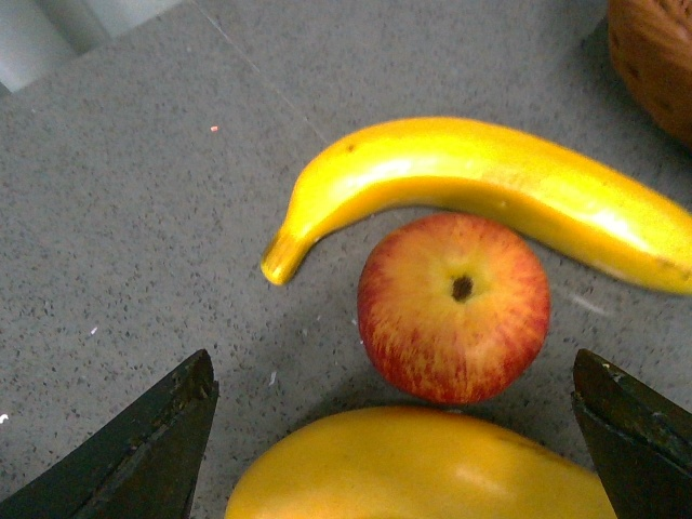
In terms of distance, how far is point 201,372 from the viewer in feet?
0.287

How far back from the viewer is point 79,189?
254mm

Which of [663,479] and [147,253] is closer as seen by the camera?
[663,479]

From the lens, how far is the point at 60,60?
310mm

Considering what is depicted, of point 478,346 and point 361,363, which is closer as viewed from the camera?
point 478,346

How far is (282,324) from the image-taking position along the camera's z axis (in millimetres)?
204

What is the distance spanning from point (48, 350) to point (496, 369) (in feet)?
0.687

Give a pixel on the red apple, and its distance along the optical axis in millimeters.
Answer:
(453, 306), 137 millimeters

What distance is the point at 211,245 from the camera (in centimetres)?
22.7

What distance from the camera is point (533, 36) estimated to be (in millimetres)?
264

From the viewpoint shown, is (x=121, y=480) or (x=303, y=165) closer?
(x=121, y=480)

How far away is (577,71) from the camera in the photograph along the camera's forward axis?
0.249 meters

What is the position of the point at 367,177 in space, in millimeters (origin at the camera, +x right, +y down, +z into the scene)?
(10, -40, 194)

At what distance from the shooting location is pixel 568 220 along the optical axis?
0.178 m

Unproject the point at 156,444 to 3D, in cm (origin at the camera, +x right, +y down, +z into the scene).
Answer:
(-3.1, 2.9, 7.0)

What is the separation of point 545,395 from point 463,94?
0.170m

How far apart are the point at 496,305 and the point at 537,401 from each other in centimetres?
7.1

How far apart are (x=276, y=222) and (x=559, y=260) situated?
14.1 centimetres
